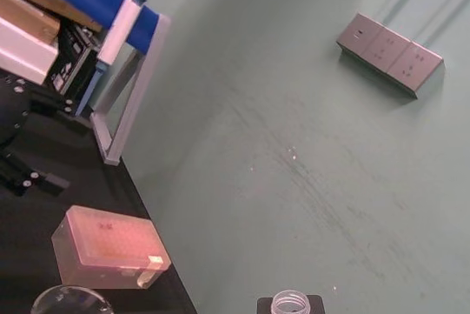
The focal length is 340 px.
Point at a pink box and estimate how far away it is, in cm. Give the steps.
Location: (106, 250)
Edge pixels: (105, 288), (116, 214)
Apparent size = √((116 − 105)² + (288 − 214)²) = 75 px
Actual size ≈ 9.2 cm
Depth = focal length × actual size ÷ apparent size = 340 × 9.2 ÷ 75 = 41.7 cm
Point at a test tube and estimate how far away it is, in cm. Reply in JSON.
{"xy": [289, 304], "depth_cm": 15.0}
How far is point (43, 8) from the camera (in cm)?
141.7
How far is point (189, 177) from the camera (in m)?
1.059
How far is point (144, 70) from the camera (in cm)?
58.2
